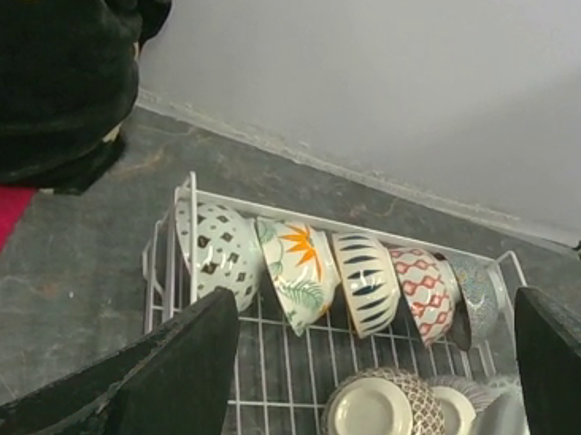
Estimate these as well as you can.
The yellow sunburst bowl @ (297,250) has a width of 6.1 centimeters.
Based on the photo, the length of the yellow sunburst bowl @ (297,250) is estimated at 9.2 centimeters.
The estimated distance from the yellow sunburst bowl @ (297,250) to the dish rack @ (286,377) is 15.6 centimeters.
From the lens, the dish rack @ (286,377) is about 63.3 centimeters away.
